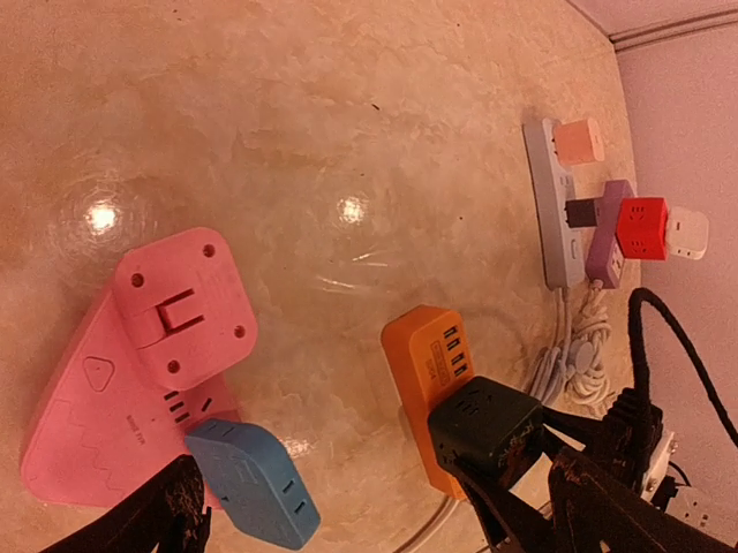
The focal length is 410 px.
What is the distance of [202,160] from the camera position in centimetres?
20.9

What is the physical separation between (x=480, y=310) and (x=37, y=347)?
321 mm

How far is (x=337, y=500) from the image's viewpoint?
0.857ft

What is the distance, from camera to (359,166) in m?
0.268

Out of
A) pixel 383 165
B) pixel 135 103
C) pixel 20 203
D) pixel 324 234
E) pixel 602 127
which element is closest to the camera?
pixel 20 203

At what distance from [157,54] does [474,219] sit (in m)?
0.267

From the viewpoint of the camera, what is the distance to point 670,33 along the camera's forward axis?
0.510 m

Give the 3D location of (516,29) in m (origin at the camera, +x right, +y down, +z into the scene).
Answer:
(0.164, -0.279, 0.381)

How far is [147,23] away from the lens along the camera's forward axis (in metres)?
0.182

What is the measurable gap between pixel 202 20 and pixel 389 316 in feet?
0.768

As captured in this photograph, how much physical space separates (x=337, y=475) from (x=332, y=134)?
0.232 m

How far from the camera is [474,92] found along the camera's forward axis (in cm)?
33.6

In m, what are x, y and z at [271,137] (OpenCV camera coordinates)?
(-0.060, -0.084, 0.232)

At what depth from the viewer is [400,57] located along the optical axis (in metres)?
0.287

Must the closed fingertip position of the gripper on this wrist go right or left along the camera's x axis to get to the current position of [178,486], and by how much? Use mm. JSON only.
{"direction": "left", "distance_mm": 47}

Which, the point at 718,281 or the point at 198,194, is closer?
the point at 198,194

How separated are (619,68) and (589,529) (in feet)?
2.789

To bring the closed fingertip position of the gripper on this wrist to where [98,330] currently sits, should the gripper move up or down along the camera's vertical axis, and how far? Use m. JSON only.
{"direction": "up", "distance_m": 0.028}

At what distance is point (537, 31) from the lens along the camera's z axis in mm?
409

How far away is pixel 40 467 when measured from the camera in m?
0.122

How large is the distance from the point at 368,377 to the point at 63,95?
0.261 metres

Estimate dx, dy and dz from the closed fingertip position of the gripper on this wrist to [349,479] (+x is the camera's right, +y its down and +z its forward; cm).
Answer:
(-1.6, 9.4, 17.3)

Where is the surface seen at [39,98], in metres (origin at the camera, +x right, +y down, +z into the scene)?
(-0.177, -0.096, 0.153)

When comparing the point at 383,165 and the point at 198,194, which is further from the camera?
the point at 383,165

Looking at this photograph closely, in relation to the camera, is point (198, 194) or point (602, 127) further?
point (602, 127)

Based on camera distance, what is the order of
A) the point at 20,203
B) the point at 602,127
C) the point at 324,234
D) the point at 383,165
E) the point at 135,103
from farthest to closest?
the point at 602,127 → the point at 383,165 → the point at 324,234 → the point at 135,103 → the point at 20,203

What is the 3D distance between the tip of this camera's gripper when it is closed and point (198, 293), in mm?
115
